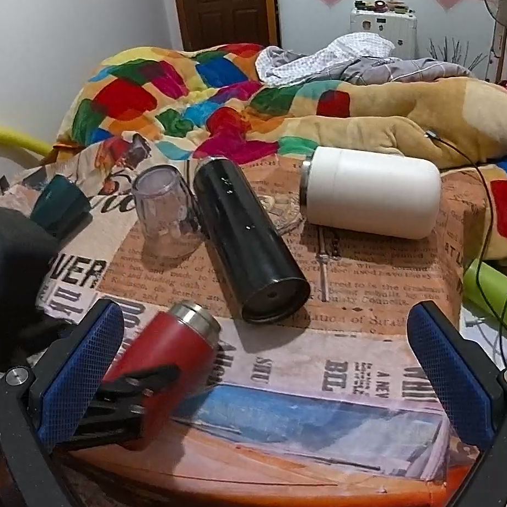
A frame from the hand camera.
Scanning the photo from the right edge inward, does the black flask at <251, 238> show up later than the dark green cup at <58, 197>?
no
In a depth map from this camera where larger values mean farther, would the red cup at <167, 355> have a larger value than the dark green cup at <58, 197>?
no
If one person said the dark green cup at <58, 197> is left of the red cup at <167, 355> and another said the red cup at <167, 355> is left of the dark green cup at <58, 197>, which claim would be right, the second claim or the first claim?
the first claim
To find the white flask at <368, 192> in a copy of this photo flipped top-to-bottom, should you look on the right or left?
right
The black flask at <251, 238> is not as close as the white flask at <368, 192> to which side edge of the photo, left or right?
right
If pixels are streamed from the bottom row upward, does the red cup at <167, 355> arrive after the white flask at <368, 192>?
no
